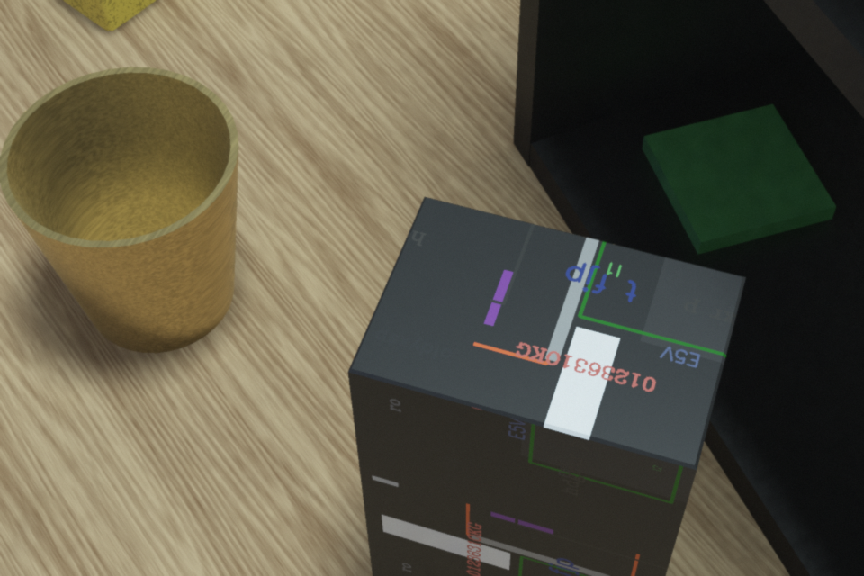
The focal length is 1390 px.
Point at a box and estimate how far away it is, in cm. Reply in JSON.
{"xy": [533, 400], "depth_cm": 35.4}
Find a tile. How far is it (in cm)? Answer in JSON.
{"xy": [737, 178], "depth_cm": 59.2}
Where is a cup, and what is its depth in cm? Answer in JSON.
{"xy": [130, 185], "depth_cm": 58.3}
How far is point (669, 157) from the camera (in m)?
0.60
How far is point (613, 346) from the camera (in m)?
0.36
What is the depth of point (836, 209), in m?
0.59
